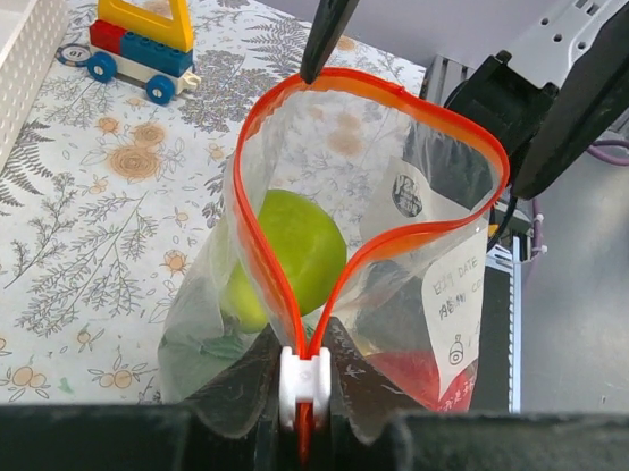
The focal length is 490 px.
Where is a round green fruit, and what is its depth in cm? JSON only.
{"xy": [299, 228], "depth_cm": 24.4}
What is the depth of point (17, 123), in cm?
41.5
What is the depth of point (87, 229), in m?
0.387
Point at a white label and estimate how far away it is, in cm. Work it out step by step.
Location: (453, 282)
Edge pixels: (445, 393), (455, 246)
Size in pixels = sqrt((455 - 445)^2 + (393 - 246)^2) = 147 px
Actual size: about 6.1 cm
Distance from the camera = focal length * actual size / size in pixels = 490 * 6.1 / 147 = 20.3 cm
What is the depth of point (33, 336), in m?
0.326
